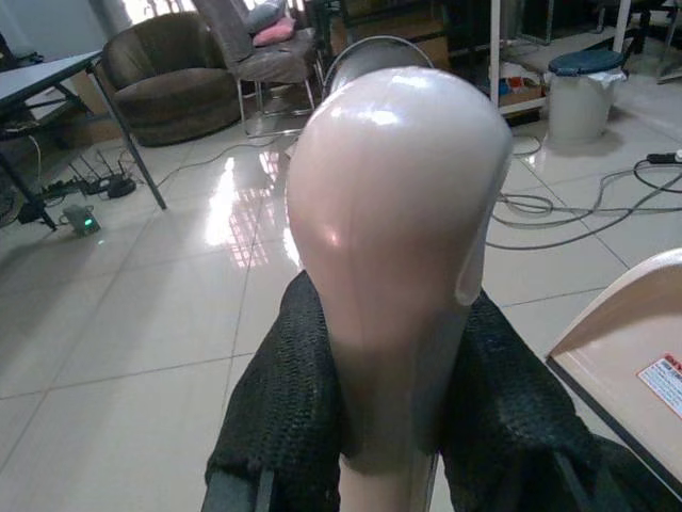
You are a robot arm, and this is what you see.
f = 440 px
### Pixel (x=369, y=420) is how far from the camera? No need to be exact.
Approx. 0.07 m.

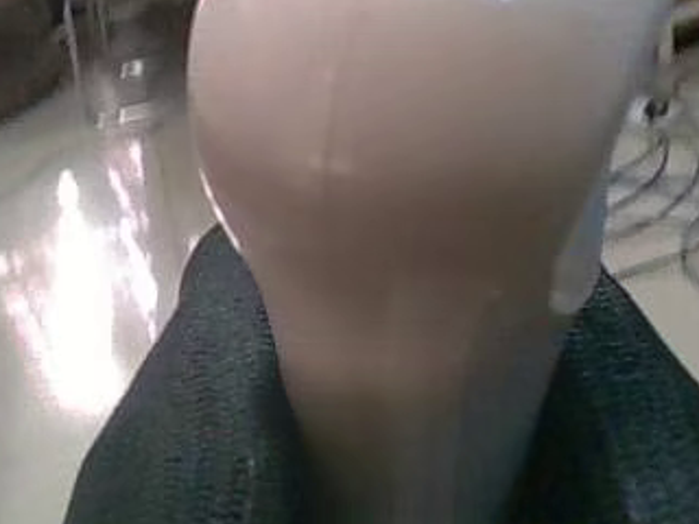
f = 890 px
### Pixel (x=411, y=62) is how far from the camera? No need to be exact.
Approx. 0.07 m.

